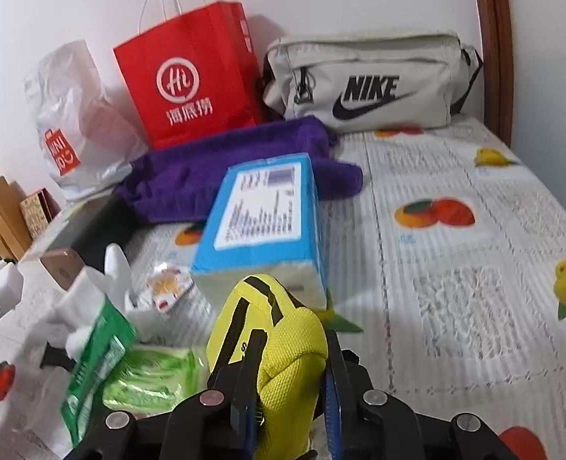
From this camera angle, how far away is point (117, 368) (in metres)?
0.17

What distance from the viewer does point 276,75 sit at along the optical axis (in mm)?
487

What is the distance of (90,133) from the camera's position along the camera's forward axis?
487 millimetres

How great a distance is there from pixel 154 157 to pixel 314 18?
16.42 inches

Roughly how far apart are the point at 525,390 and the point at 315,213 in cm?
20.6

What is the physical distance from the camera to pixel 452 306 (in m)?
0.20

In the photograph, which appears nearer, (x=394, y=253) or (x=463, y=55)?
(x=394, y=253)

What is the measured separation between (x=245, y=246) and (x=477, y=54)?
64.2cm

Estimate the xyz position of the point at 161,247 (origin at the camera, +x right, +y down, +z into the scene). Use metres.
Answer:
(-0.145, 0.018, 0.350)

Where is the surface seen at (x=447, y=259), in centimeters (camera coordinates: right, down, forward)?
(13.8, 2.2, 23.3)

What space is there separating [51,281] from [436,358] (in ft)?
1.59

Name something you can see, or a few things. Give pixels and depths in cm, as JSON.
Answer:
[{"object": "yellow fabric pouch", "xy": [274, 356], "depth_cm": 9.2}]

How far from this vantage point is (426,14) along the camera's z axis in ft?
1.51

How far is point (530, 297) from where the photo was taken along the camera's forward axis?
0.18 metres

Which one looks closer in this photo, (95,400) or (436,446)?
(436,446)

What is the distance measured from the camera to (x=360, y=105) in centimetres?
45.5

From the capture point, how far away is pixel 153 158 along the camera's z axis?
0.56 meters

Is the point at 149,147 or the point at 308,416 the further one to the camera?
the point at 149,147
